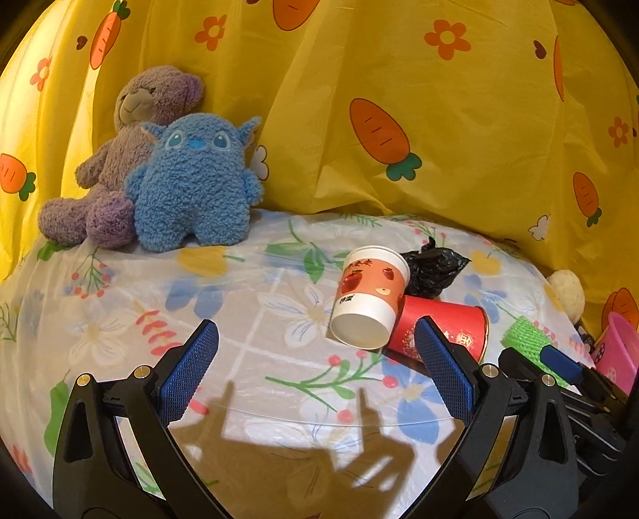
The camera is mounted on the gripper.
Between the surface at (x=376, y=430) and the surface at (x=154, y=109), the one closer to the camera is the surface at (x=376, y=430).
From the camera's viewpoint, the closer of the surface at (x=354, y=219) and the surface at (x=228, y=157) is the surface at (x=228, y=157).
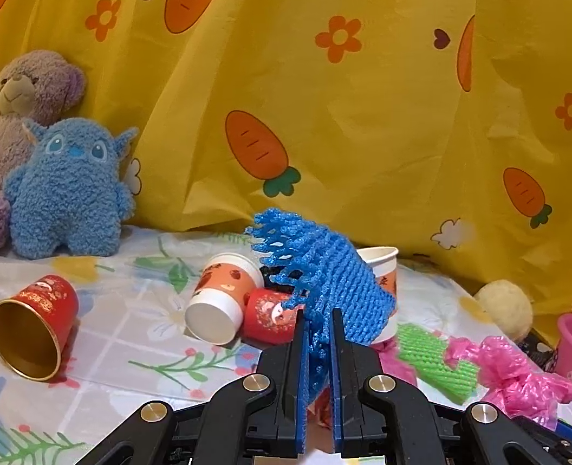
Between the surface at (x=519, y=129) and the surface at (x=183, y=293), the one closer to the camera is the surface at (x=183, y=293).
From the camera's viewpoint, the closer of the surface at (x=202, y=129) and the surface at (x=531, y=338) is the surface at (x=202, y=129).
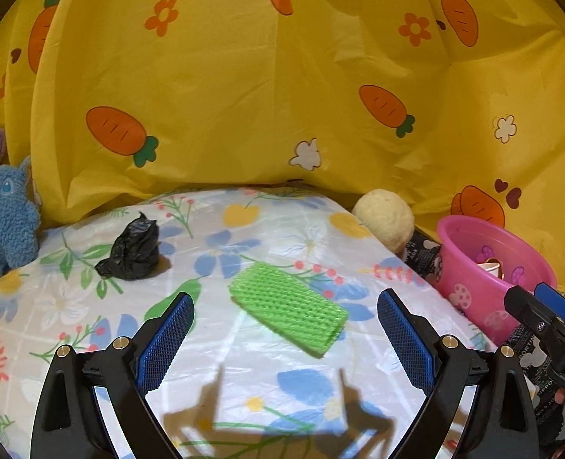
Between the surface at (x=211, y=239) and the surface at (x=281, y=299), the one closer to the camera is the surface at (x=281, y=299).
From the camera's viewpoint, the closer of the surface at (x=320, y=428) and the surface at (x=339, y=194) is the surface at (x=320, y=428).
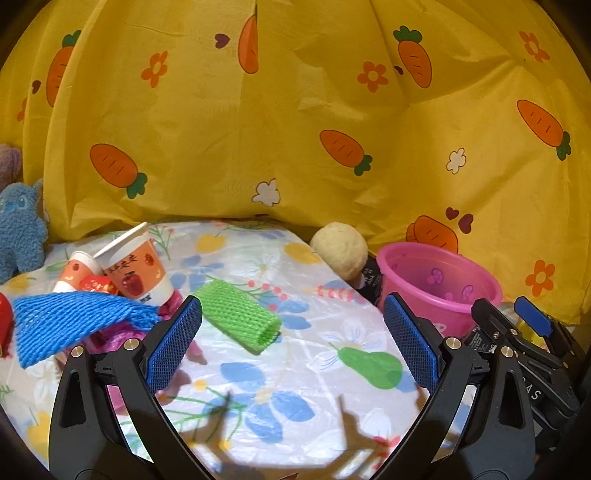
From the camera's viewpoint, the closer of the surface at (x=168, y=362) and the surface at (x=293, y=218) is the surface at (x=168, y=362).
